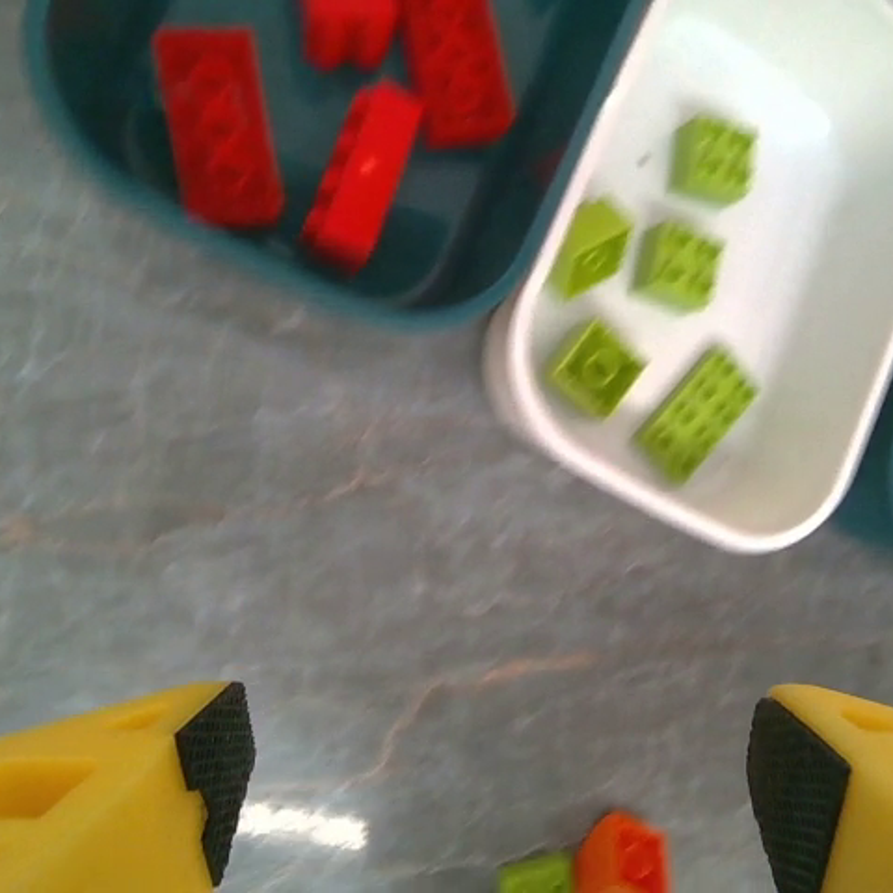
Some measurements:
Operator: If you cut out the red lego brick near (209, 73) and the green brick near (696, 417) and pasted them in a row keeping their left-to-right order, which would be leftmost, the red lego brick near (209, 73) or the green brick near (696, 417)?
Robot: the red lego brick
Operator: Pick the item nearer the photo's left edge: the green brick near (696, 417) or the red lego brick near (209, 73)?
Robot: the red lego brick
